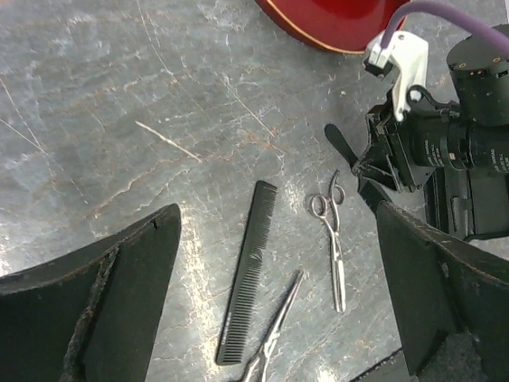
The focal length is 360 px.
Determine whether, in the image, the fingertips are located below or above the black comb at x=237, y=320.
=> above
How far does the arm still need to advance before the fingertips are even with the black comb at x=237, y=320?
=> 2.5 centimetres
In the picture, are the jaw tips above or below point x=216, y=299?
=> above
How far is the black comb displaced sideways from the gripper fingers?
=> left 4.3 centimetres
